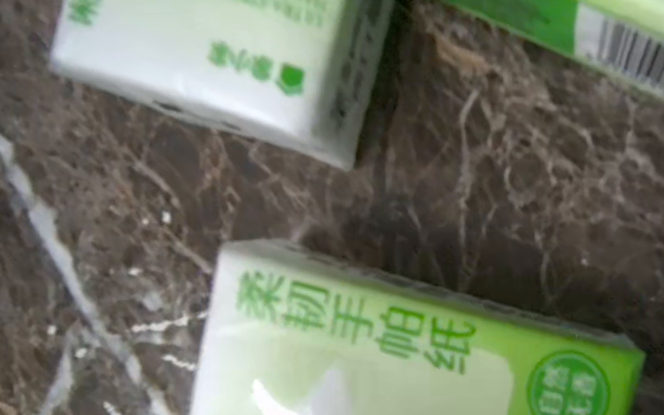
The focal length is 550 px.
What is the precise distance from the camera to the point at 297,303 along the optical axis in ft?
0.310

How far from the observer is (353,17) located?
10.3 centimetres

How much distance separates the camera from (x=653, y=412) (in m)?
0.092

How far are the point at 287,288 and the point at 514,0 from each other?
60 millimetres

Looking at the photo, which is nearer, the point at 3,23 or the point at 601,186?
the point at 601,186

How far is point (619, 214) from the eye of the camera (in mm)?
99

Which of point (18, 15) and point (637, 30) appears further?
point (18, 15)

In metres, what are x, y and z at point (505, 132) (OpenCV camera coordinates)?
(0.035, -0.014, 0.110)

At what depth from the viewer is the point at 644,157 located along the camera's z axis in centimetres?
9.8

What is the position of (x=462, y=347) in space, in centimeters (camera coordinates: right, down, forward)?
(2.1, 2.1, 8.3)

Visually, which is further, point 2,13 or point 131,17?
point 2,13

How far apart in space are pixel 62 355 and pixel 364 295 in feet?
0.300

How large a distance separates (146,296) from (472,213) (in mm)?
78

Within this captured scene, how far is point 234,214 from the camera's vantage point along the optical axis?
0.133 metres

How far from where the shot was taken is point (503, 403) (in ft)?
0.260

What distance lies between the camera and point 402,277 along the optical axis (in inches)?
4.56

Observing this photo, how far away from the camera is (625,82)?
96mm

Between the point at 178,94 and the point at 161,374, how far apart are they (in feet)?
0.208

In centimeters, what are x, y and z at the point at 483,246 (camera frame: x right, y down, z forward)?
(3.1, 0.7, 10.9)

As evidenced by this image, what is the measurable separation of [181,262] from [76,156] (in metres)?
0.036

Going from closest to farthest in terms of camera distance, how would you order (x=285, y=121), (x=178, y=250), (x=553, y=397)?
(x=553, y=397)
(x=285, y=121)
(x=178, y=250)

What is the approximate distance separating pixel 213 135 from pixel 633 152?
0.091 metres

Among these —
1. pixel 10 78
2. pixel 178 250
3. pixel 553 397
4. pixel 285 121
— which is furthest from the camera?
pixel 10 78
